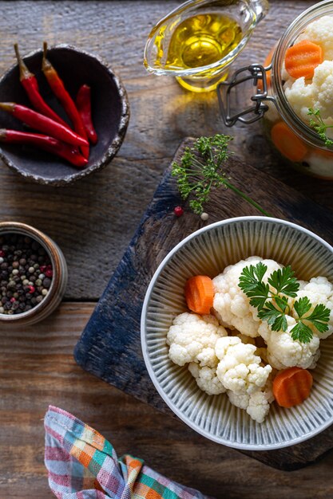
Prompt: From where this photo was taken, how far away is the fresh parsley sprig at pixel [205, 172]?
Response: 624 mm

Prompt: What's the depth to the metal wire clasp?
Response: 593 mm

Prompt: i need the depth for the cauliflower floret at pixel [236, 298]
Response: 578 mm

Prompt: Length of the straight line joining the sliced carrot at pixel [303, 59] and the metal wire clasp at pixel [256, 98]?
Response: 41 mm

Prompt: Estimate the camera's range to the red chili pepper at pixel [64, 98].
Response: 659 mm

